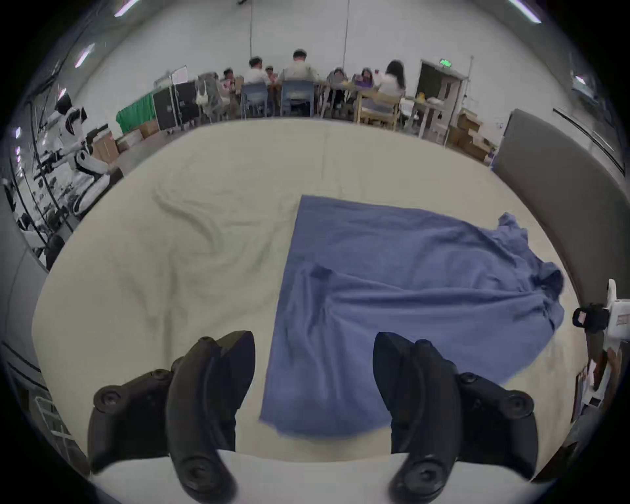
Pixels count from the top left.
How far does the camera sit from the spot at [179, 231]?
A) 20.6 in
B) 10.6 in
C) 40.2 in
B) 10.6 in
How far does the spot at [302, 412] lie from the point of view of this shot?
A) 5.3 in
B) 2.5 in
A) 5.3 in
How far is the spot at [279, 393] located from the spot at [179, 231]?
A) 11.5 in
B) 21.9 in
A) 11.5 in
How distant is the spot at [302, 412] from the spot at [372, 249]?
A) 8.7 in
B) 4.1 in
A) 8.7 in
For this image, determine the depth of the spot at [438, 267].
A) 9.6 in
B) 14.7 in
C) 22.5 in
A) 9.6 in
